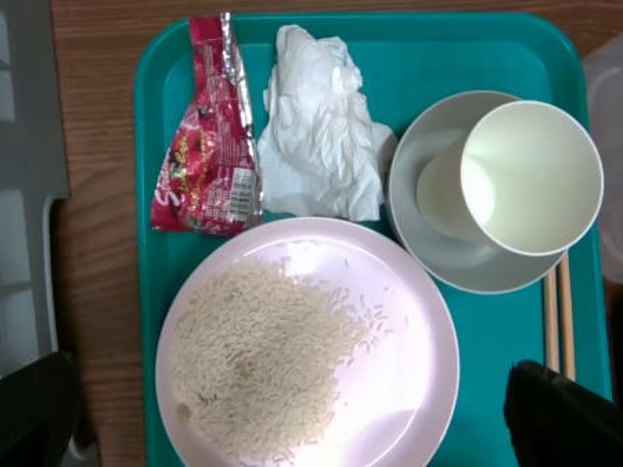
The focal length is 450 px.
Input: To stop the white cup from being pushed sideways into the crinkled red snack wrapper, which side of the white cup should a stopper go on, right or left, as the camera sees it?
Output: left
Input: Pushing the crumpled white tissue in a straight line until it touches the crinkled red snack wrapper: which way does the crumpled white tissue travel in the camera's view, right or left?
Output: left
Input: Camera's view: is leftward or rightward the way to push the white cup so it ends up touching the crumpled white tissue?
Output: leftward
